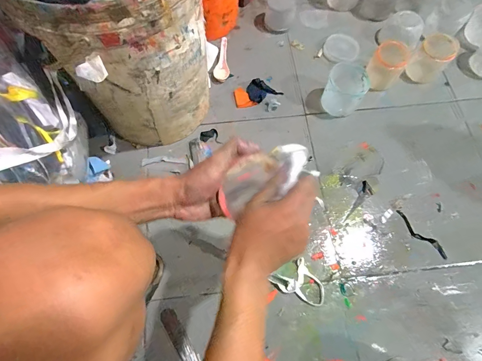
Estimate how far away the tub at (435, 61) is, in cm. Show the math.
Edges: (449, 35), (415, 82)
Actual span ≈ 14.9 cm
Apparent span = √((449 − 415)² + (82 − 35)²) = 58 px
Focal length ≈ 290 px
Depth = focal length × actual span ÷ apparent span = 290 × 14.9 ÷ 58 = 74.5 cm
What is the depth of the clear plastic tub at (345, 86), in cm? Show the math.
Edges: (353, 63), (335, 117)
Actual span ≈ 14.3 cm
Apparent span = √((353 − 335)² + (117 − 63)²) = 57 px
Depth = focal length × actual span ÷ apparent span = 290 × 14.3 ÷ 57 = 72.8 cm
